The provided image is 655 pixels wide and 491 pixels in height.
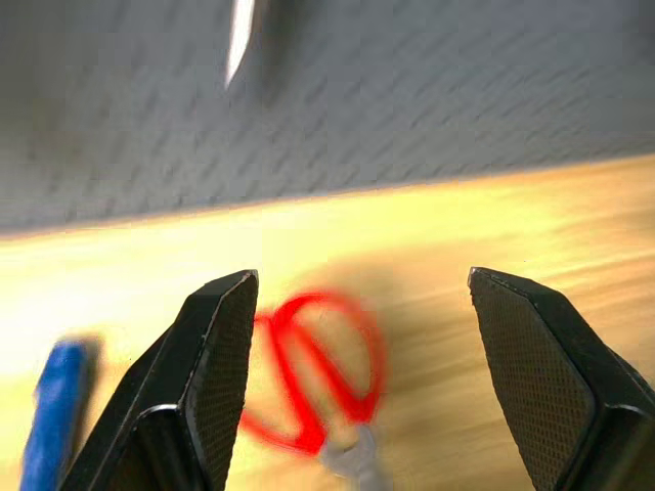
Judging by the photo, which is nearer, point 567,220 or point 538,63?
point 538,63

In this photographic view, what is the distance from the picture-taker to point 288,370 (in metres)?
0.21

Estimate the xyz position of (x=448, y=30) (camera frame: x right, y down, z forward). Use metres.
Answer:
(0.066, -0.119, 0.219)

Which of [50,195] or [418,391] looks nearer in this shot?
[418,391]

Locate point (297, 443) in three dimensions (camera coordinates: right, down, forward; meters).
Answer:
(-0.015, 0.094, 0.193)

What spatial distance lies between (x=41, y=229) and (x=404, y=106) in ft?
0.83

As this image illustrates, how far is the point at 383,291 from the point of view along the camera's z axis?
0.25 meters

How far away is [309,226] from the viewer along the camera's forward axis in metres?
0.28

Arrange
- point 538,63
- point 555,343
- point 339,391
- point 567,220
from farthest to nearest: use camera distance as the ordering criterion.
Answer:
point 567,220
point 538,63
point 339,391
point 555,343

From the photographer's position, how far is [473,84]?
252mm

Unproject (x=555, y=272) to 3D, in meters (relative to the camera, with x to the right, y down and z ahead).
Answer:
(0.149, 0.016, 0.263)

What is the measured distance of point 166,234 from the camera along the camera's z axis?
27.1cm

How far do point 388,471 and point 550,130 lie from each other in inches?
10.26

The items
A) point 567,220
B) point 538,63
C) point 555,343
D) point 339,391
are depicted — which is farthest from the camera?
point 567,220

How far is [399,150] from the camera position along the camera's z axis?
0.925 feet

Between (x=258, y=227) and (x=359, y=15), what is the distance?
0.14 m

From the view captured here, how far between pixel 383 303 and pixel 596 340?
0.18m

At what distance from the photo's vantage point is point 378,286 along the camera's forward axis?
25.1cm

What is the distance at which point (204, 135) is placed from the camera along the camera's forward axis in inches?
9.50

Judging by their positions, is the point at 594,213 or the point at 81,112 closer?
the point at 81,112

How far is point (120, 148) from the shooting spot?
0.24m

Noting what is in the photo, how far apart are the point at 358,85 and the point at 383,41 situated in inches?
1.08

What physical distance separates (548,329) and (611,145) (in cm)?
33.3
